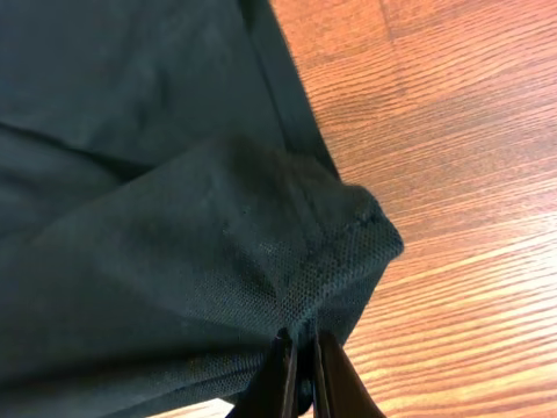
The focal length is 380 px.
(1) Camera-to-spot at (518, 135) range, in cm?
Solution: 24.5
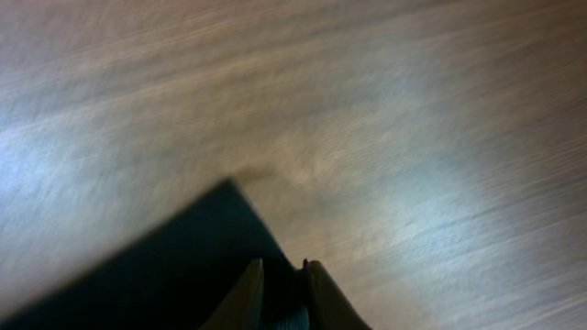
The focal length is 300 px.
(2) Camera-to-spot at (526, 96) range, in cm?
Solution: 20.0
